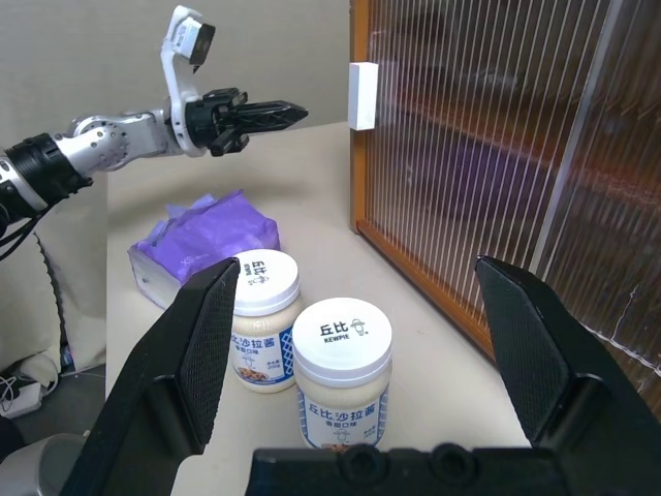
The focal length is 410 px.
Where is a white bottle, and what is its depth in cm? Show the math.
Pixel: (341, 335)
Opposite edges: (294, 374), (390, 374)
Size in pixels = 390 - 294 = 96 px
Physical size ≈ 5.2 cm
Distance from the camera = focal length * physical size / size in pixels = 410 * 5.2 / 96 = 22.2 cm
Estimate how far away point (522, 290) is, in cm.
8.5
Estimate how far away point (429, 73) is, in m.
0.29
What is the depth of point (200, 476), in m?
0.25
